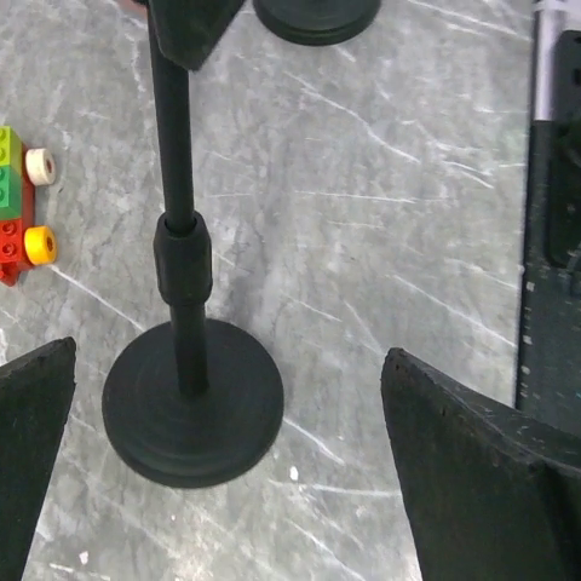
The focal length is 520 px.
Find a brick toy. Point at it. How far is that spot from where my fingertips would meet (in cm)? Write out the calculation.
Where the fingertips would meet: pixel (227, 355), depth ≈ 14.9 cm
Brick toy: pixel (6, 168), depth ≈ 35.8 cm
Ahead = object depth - fingertip depth = 35.8 - 14.9 = 20.9 cm
Right of the fingertips ≈ -16.1 cm
Down from the fingertips ≈ -10.4 cm
Distance = sqrt(ahead^2 + right^2 + down^2) = sqrt(20.9^2 + (-16.1)^2 + (-10.4)^2) = 28.4 cm
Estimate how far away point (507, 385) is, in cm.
34.5
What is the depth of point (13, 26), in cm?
45.4
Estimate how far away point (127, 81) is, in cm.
43.0
